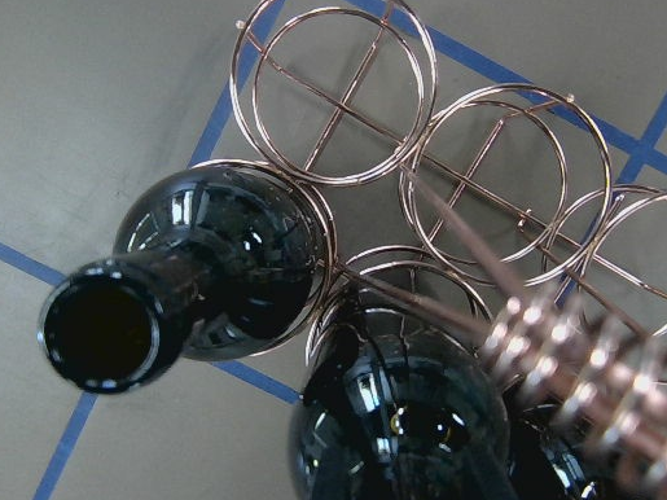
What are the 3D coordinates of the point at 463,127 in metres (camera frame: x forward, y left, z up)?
(0.357, -0.078, 0.073)

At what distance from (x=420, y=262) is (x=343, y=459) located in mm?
218

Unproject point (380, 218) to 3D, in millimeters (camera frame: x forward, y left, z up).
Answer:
(369, -29, 20)

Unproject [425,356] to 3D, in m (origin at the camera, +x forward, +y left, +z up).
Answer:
(0.185, -0.029, -0.033)

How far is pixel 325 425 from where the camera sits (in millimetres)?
177

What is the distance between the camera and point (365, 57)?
0.35 m

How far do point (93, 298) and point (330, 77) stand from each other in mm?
265

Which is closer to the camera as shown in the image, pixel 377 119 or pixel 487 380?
pixel 487 380

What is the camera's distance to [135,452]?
0.40 m

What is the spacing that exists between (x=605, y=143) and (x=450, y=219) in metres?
0.10

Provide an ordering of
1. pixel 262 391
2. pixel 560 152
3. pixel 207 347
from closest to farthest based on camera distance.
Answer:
pixel 207 347 < pixel 560 152 < pixel 262 391

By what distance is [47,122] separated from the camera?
1.232ft

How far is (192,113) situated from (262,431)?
207 millimetres

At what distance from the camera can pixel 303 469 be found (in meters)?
0.18

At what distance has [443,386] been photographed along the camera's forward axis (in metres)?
0.17

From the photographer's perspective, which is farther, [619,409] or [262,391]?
[262,391]

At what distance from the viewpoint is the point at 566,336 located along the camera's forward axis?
0.26 metres

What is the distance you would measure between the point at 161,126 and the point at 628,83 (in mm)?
281

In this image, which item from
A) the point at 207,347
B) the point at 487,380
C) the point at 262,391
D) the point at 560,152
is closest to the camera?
the point at 487,380

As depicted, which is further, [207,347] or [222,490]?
[222,490]

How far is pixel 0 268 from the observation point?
0.39 meters

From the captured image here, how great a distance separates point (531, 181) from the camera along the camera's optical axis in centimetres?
35.8
